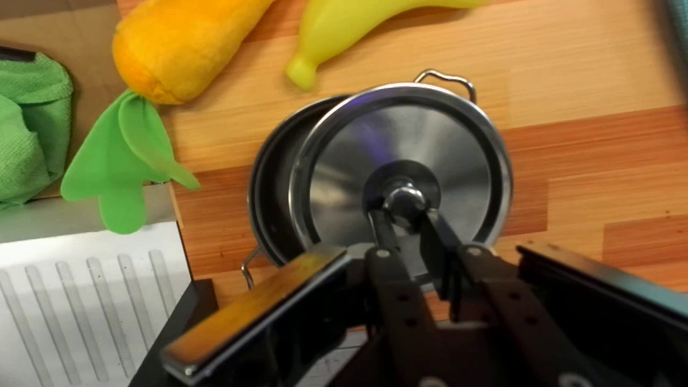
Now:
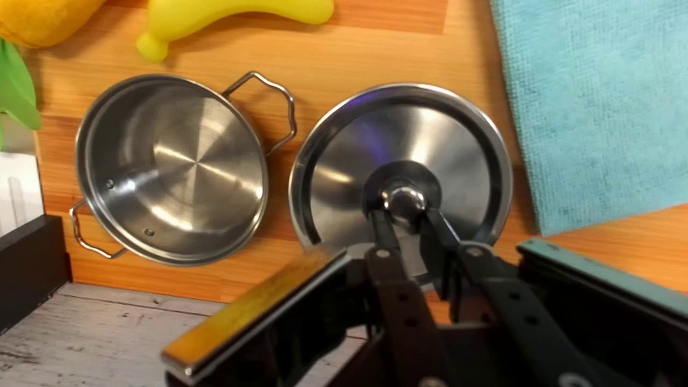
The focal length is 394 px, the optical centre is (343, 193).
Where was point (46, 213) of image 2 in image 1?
[194, 279]
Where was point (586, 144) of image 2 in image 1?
out of view
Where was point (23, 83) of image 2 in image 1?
[165, 144]
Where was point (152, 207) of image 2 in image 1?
hidden
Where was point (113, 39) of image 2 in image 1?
[249, 77]
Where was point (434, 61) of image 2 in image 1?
[592, 18]
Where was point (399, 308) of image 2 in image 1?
on the gripper
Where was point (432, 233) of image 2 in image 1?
on the gripper
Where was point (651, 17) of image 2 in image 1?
out of view
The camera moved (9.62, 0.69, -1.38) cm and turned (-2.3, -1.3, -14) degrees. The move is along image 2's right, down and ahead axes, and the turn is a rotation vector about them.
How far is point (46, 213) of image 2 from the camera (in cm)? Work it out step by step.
Match in image 1: (194, 279)
Lens distortion: small
Without the rotation = (194, 279) rotated by (2.3, 1.3, 14) degrees = (191, 225)
Disparity in x = 191 - 46 = 145 px
Pixels from centre = 191 - 343 = -152 px
Depth = (focal length × move right - pixels from centre × move ahead) / disparity = (394 × 9.62 - (-152) × (-1.38)) / 145 = (3790.28 - 209.76) / 145 = 3580.52 / 145 = 24.7 cm
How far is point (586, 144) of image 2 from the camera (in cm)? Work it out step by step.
Match in image 1: out of view, so can't triangulate
Depth by eye ≈ 19.0 cm
